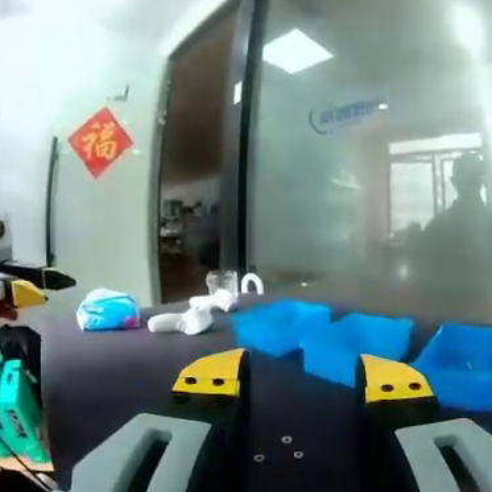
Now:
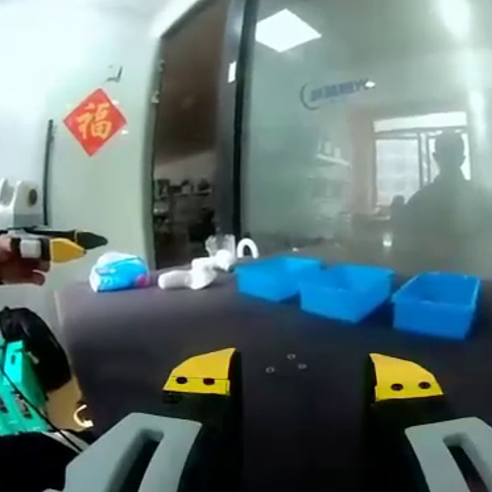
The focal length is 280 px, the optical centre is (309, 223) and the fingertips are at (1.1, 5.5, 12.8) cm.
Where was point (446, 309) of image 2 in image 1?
[479, 380]
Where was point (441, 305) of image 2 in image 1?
[474, 375]
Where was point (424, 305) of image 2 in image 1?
[454, 375]
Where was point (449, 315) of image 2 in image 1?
[482, 386]
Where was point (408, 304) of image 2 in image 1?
[432, 370]
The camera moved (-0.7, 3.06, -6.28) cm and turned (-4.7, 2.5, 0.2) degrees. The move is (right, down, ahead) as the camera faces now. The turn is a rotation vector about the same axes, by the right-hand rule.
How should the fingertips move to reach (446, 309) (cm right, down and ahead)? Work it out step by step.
In image 1: (479, 380)
Lens distortion: too large to triangulate
Depth by eye ≈ 32.4 cm
Right of the camera ≈ 18.0 cm
Down from the camera ≈ 11.2 cm
From the fingertips = (right, down, depth) − fingertips = (18.0, 11.2, 32.4) − (1.1, 5.5, 12.8) = (16.9, 5.7, 19.6) cm
Is that point where the fingertips would close? no
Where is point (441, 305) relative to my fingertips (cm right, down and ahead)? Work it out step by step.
In image 1: (474, 375)
Lens distortion: too large to triangulate
Depth by eye ≈ 33.0 cm
Right of the camera ≈ 17.5 cm
Down from the camera ≈ 10.8 cm
From the fingertips = (right, down, depth) − fingertips = (17.5, 10.8, 33.0) − (1.1, 5.5, 12.8) = (16.4, 5.3, 20.2) cm
Is that point where the fingertips would close? no
